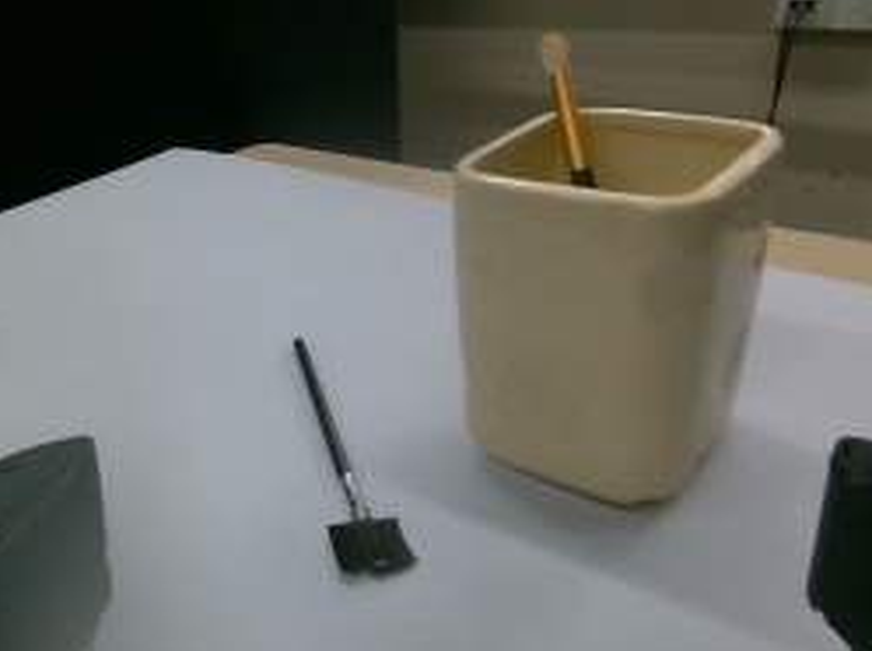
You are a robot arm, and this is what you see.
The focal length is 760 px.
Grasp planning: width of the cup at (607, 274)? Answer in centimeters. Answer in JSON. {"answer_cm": 9.4}
